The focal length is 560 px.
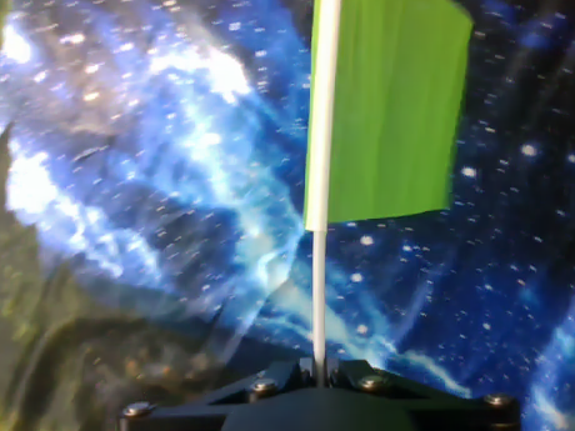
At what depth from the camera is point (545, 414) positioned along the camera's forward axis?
0.53 metres

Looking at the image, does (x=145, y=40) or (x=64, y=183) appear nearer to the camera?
(x=145, y=40)

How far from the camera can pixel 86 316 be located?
63.5 centimetres

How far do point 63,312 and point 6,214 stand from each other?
0.400 feet

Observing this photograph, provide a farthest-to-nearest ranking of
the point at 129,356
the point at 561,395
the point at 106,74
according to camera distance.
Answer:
the point at 129,356
the point at 106,74
the point at 561,395

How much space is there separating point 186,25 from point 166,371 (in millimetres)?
359

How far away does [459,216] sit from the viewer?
1.703 ft

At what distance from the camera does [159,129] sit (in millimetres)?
573

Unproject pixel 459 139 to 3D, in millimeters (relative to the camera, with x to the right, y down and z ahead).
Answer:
(157, -70, 506)

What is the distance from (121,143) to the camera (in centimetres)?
58.5

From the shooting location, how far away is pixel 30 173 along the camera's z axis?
0.62m

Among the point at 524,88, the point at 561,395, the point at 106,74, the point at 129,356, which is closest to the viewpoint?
the point at 524,88

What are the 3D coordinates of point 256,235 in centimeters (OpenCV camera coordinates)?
(-3.1, 2.0, 57.0)

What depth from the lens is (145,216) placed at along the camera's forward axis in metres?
0.59

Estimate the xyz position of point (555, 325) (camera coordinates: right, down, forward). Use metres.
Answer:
(0.251, 0.103, 0.516)

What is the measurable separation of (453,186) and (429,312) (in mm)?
126

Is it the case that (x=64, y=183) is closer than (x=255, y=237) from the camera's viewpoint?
No

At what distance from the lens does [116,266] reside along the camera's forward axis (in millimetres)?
615

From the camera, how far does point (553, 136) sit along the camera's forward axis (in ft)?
1.59

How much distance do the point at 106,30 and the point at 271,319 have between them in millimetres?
328

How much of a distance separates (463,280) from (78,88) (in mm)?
425
